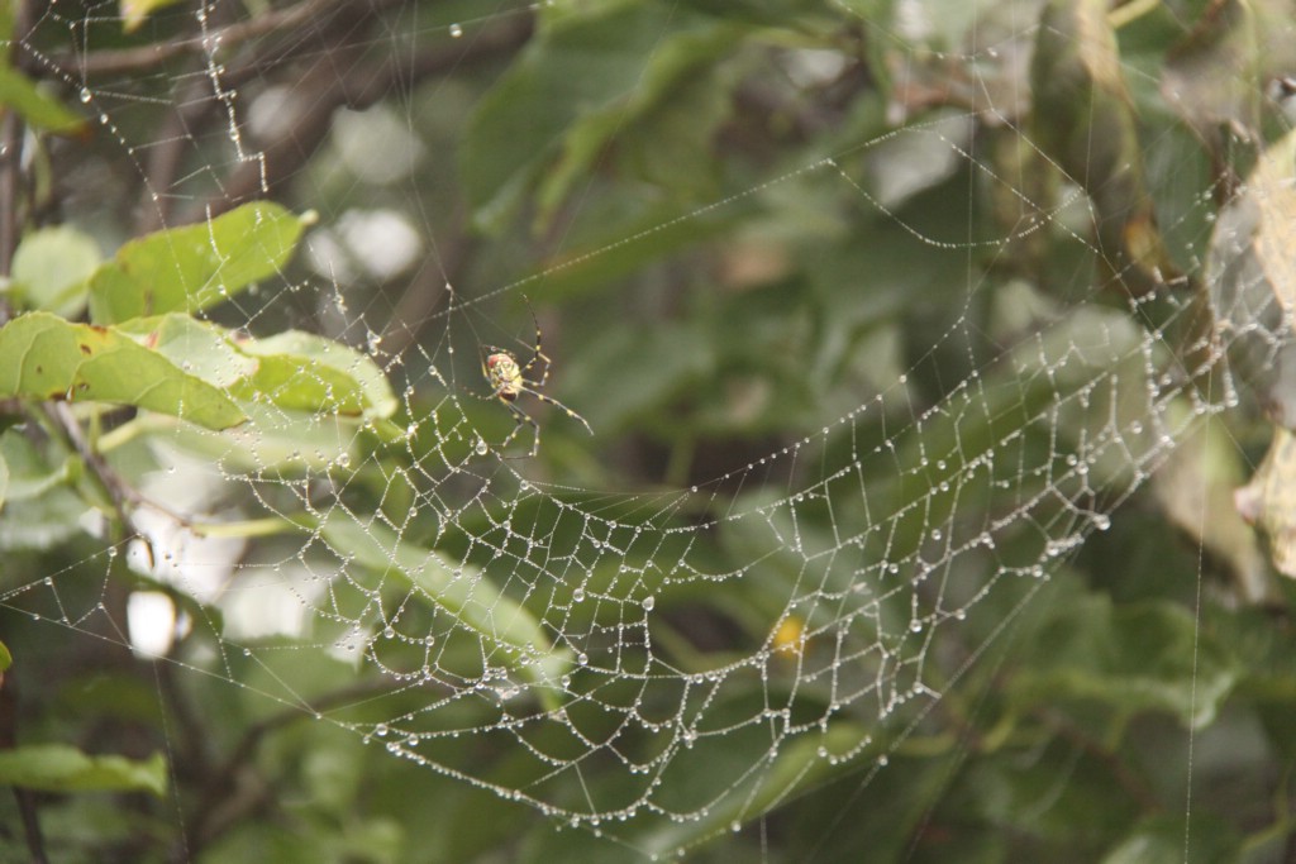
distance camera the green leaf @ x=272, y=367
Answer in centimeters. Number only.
28.5
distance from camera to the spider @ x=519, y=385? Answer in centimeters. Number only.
38.1
